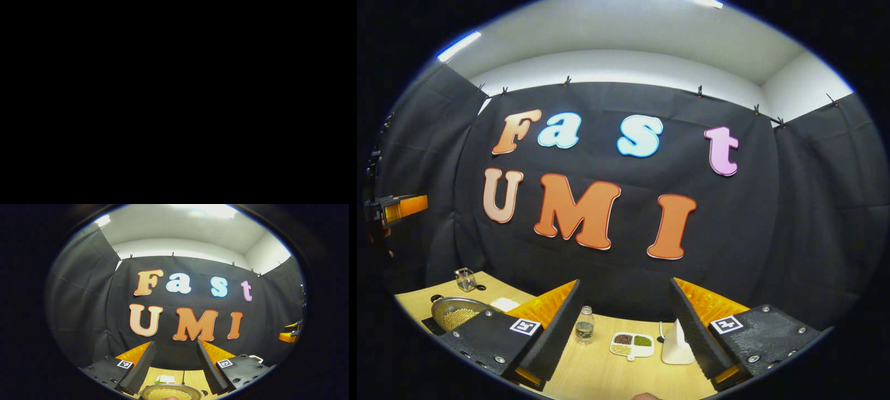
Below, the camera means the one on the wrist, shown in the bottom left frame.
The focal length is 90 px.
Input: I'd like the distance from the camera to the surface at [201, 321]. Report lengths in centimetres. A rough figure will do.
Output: About 63 centimetres.
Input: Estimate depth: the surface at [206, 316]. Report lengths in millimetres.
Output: 637 millimetres from the camera.
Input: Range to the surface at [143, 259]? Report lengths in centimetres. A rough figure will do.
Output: Around 90 centimetres.
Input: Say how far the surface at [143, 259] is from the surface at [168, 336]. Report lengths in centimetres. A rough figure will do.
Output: It comes to 103 centimetres.
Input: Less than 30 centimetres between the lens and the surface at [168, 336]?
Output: No
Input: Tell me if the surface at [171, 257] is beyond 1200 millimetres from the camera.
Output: No
